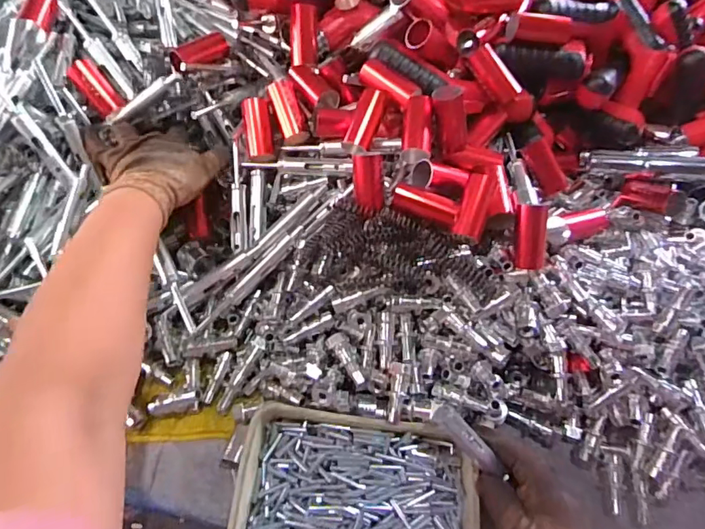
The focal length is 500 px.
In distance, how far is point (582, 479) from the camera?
0.465 metres

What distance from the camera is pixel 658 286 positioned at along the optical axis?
491mm

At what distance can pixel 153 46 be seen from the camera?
56.1cm

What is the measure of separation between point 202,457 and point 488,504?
25.8 centimetres

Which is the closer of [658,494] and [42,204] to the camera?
[658,494]

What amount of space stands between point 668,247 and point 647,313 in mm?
104

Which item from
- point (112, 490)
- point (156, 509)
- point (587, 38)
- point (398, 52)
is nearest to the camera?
point (112, 490)

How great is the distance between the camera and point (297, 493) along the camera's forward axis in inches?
17.11

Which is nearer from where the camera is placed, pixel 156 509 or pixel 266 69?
pixel 156 509

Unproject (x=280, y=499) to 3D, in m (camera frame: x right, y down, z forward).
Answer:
(-0.062, 0.203, 0.432)

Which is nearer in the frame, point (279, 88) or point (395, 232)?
point (395, 232)

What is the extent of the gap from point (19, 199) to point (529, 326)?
0.534 m

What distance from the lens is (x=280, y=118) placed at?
1.744 ft

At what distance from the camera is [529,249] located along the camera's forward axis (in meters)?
0.467

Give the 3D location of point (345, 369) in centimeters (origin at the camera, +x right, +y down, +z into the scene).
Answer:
(-0.6, 9.8, 46.4)

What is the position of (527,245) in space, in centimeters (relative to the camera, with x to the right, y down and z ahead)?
(16.4, -1.8, 46.7)

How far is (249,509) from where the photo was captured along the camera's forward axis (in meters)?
0.428

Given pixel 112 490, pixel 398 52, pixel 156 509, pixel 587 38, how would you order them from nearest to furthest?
pixel 112 490 < pixel 156 509 < pixel 398 52 < pixel 587 38

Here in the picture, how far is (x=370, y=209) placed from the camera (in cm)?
48.3

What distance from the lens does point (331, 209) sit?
50.5 cm

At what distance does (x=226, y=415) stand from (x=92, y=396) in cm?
17.4

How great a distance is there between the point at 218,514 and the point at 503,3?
1.914ft

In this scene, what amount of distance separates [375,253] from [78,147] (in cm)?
33.6
